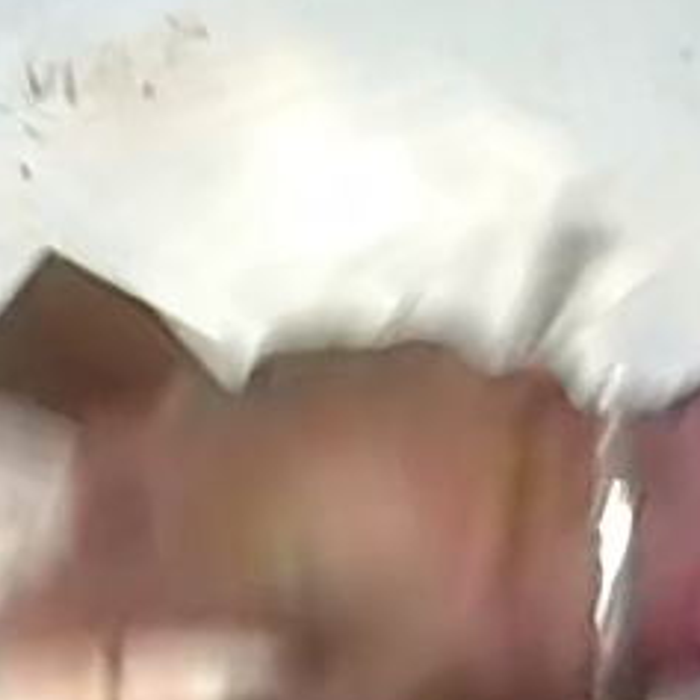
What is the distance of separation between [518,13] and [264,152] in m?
0.09

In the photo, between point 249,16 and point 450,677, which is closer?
point 450,677

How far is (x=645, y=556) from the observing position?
298 mm

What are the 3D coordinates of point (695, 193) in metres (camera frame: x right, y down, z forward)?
(0.098, -0.044, 0.462)

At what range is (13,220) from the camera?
46.4cm

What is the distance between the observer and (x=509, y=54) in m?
0.49

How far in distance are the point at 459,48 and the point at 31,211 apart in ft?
0.44

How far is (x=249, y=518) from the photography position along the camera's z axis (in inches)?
12.03

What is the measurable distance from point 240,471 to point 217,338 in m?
0.11

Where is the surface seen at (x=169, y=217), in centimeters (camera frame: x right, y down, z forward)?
(-5.0, -3.7, 45.5)

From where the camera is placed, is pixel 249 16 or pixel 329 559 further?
pixel 249 16

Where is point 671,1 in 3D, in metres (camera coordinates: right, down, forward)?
(0.099, -0.107, 0.502)

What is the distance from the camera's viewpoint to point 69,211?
462 mm

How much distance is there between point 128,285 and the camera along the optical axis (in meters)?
0.44

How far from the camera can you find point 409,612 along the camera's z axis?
298 millimetres

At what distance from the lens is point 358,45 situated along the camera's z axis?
486mm

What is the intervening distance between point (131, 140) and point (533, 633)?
9.00 inches

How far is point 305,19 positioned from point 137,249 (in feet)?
0.31

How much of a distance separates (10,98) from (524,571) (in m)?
0.25

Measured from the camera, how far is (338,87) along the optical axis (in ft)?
1.56
